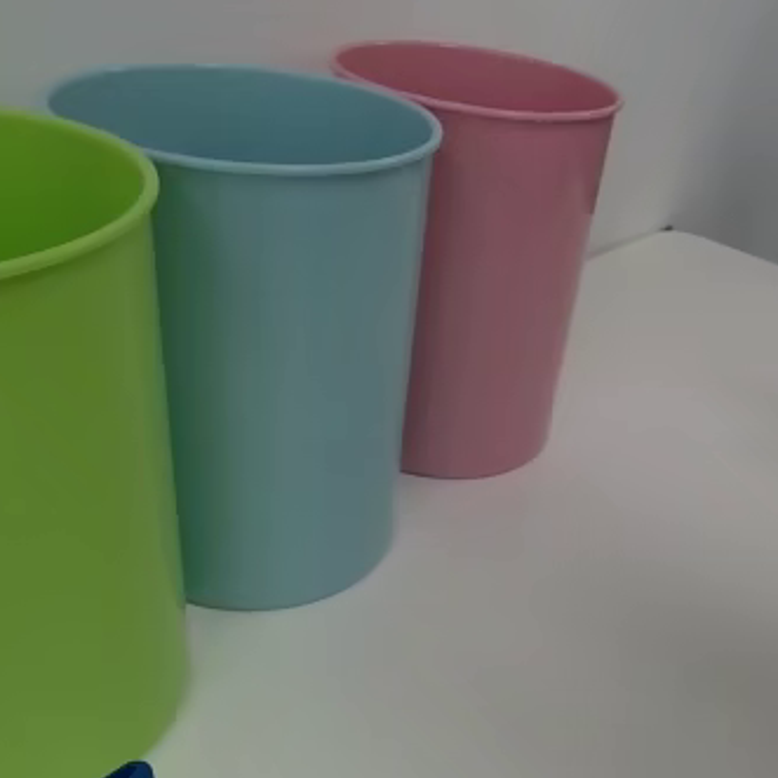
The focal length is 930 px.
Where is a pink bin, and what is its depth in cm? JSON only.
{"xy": [515, 177], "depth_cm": 47.0}
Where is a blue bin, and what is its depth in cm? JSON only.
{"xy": [285, 245], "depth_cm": 35.3}
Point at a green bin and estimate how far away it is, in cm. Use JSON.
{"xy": [66, 574], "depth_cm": 30.4}
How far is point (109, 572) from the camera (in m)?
0.320
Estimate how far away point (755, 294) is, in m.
0.907
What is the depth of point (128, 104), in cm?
42.3
